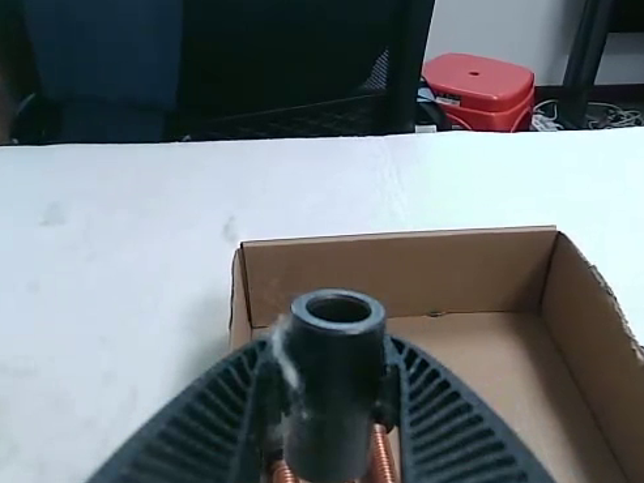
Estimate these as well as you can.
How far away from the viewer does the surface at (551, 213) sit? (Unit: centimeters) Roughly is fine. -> approx. 36 cm
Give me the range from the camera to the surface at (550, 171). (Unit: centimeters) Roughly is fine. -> approx. 40 cm
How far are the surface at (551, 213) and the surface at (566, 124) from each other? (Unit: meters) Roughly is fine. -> approx. 1.50 m
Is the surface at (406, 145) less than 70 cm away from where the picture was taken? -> yes
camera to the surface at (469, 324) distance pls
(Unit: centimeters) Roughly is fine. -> approx. 28 cm
